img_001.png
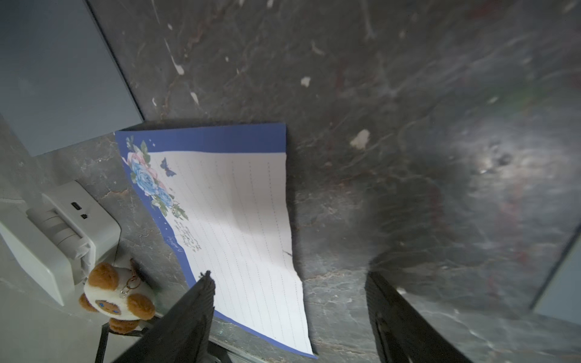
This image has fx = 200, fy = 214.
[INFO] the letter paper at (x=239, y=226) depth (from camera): 5 inches.
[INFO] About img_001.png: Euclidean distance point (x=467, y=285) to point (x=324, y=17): 4 inches.
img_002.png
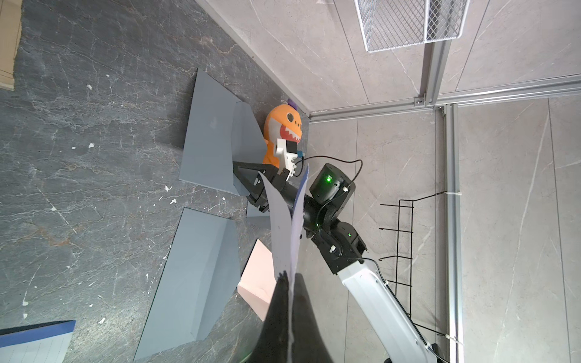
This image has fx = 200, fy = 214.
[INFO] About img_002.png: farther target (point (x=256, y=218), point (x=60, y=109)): Point (x=256, y=218).
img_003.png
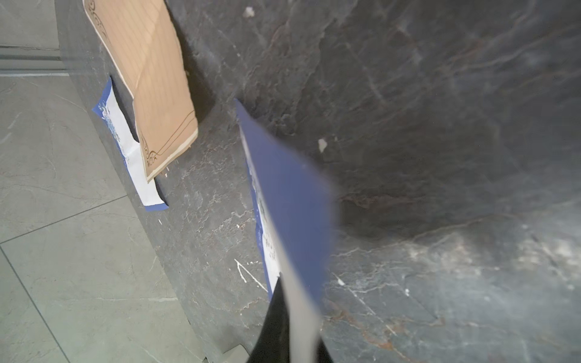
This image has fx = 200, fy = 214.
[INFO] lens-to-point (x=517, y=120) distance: 2 inches.
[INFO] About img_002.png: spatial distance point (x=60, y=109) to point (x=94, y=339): 11 inches.
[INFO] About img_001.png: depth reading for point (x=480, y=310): 3 inches.
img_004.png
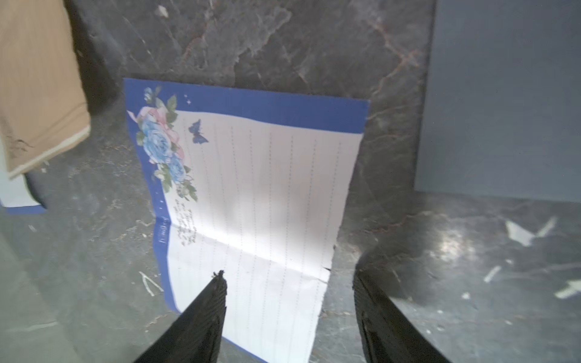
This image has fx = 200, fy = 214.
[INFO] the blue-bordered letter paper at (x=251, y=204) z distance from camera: 4 inches.
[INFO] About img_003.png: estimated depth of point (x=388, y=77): 3 inches.
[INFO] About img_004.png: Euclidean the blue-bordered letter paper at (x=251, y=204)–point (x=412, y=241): 3 inches.
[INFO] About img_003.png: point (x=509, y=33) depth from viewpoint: 2 inches.
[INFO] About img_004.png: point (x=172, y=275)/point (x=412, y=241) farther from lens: Point (x=172, y=275).
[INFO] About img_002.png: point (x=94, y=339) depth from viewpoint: 10 inches.
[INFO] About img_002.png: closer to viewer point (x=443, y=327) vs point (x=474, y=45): Point (x=474, y=45).
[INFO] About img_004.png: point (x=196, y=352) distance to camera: 3 inches.
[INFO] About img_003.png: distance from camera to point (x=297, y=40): 4 inches.
